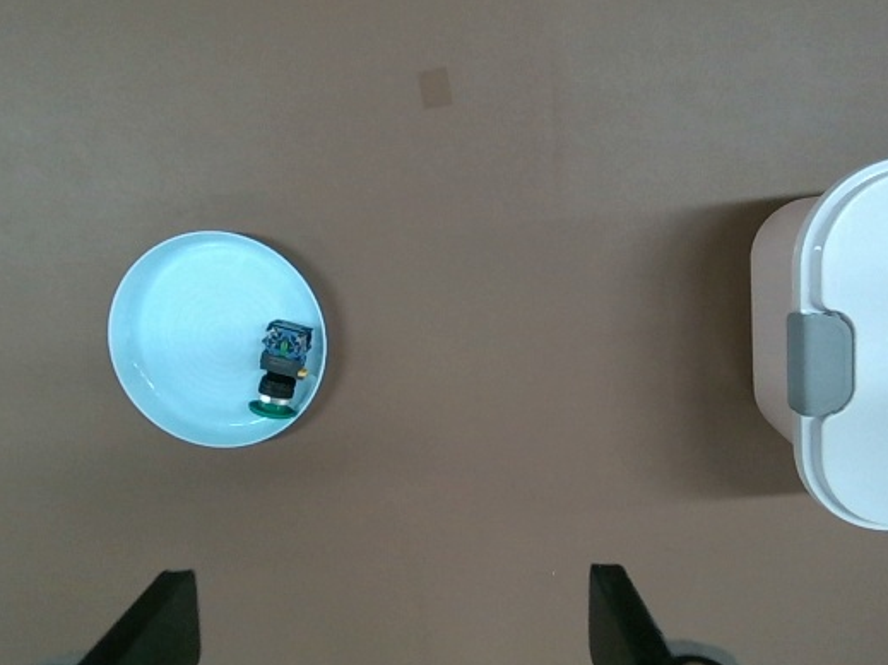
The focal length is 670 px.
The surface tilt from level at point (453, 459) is 0°.
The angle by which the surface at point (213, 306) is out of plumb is 89°.
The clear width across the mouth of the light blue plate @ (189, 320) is 17 centimeters.
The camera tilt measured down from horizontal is 80°.
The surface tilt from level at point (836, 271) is 3°.
